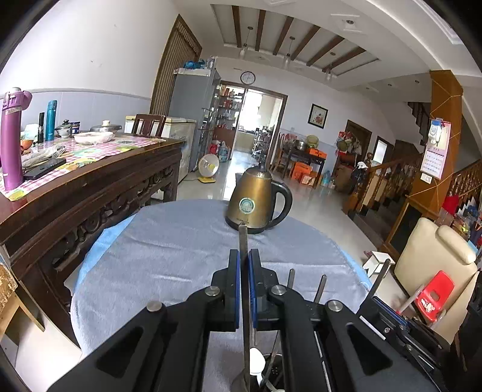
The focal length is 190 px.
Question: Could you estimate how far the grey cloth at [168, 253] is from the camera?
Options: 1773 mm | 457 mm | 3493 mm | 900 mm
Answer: 457 mm

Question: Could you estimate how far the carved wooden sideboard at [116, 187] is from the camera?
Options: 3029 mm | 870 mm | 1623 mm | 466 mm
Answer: 466 mm

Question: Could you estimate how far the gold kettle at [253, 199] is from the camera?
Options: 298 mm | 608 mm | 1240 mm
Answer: 608 mm

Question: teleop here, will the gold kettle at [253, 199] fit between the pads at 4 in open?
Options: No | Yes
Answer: No

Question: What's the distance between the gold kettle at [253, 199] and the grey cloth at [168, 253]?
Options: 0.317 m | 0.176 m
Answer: 0.317 m

